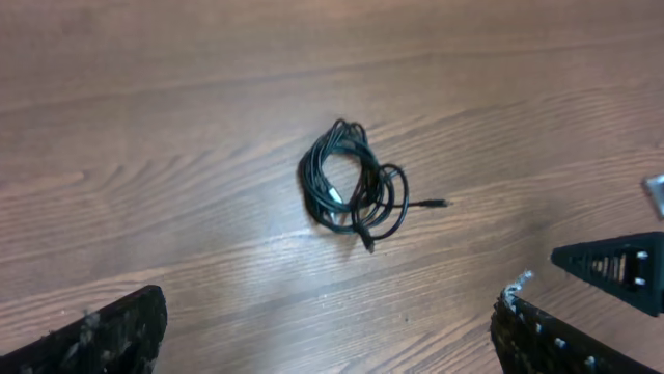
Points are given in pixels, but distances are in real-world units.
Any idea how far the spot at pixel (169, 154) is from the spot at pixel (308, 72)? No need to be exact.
0.21 m
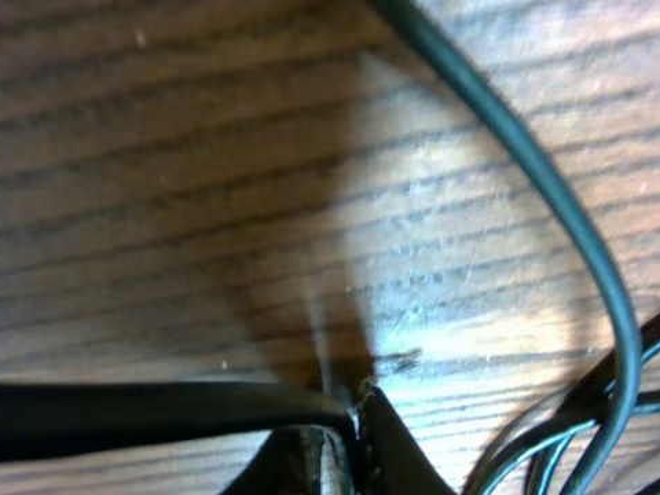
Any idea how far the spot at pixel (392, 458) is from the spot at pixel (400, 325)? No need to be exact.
0.03 m
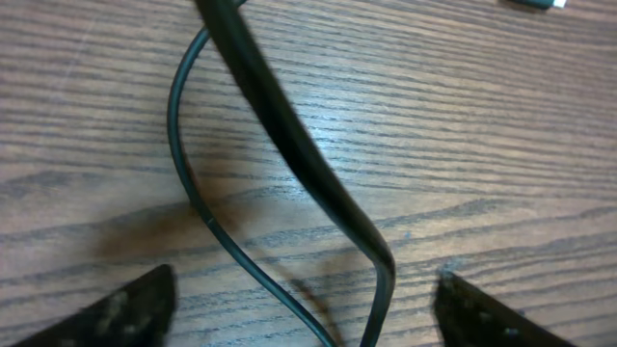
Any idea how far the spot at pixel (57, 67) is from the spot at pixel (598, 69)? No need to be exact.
0.25 m
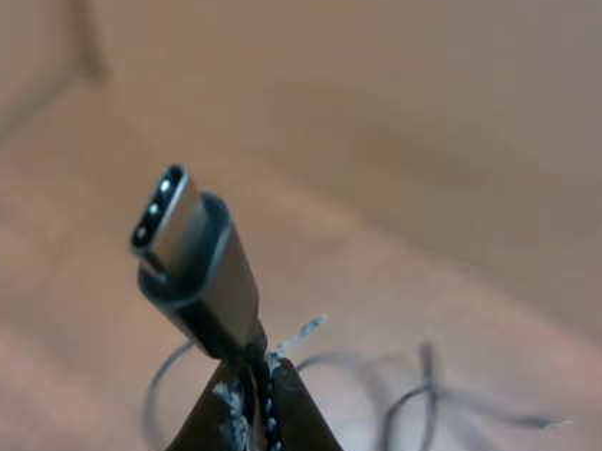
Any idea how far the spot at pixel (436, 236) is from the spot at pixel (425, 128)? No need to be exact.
0.16 m
